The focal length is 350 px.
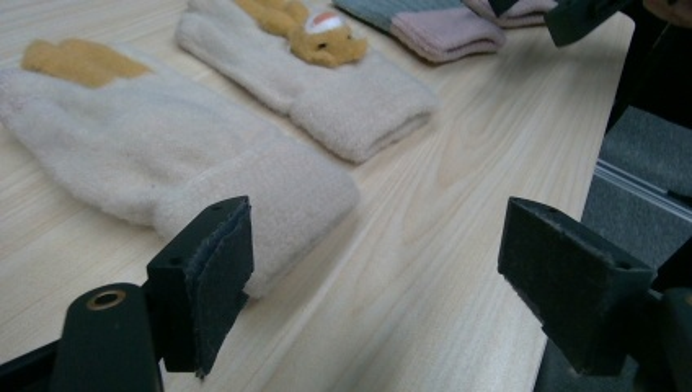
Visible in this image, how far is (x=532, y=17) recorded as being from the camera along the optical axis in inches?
12.24

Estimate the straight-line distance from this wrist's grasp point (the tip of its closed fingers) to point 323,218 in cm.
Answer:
3.6

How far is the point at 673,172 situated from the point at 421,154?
1.474 m

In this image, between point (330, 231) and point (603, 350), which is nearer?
point (603, 350)

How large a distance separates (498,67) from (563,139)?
0.079 meters

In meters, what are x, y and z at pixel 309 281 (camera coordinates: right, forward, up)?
(-0.014, 0.141, -0.035)

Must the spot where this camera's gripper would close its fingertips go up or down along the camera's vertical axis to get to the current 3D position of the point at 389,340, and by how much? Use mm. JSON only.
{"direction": "down", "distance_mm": 47}

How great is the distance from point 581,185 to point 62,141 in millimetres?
258

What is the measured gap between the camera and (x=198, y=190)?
0.455 ft

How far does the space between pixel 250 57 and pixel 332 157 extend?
90 mm

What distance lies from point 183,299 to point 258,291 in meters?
0.061

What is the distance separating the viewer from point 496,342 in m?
0.135

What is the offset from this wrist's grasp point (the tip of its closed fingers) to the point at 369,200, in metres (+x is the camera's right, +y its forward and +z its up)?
(0.002, 0.059, 0.004)

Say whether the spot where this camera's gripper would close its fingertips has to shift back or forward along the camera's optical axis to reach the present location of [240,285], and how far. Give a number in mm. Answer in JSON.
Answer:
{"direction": "back", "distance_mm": 25}

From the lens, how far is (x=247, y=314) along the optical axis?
5.13 inches

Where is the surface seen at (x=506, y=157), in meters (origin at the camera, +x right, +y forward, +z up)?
(0.094, 0.204, 0.022)

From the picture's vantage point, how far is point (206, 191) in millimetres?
139

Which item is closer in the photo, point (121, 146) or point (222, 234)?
point (222, 234)

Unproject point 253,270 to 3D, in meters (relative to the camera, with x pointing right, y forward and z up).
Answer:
(-0.027, 0.105, -0.022)

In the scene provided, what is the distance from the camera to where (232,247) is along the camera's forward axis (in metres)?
0.081

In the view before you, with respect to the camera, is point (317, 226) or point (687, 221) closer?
point (317, 226)

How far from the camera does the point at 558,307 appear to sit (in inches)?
2.94

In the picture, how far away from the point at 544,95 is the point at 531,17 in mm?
108

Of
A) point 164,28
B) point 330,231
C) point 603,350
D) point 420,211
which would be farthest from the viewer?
point 164,28

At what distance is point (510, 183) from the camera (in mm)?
191

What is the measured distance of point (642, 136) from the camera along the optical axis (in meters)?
1.306

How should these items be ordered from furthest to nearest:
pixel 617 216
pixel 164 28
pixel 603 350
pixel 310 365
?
pixel 617 216, pixel 164 28, pixel 310 365, pixel 603 350
